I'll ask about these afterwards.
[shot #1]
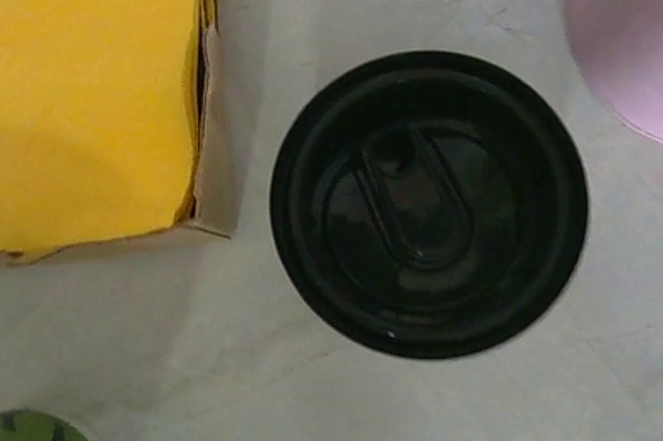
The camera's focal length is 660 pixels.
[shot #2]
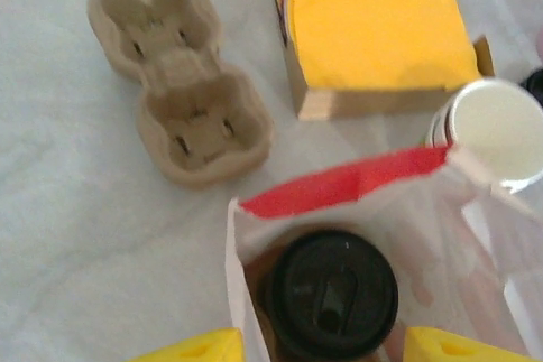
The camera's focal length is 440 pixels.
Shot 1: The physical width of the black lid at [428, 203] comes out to ninety millimetres.
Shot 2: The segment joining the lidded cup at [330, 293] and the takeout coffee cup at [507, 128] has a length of one hundred eighty-seven millimetres.
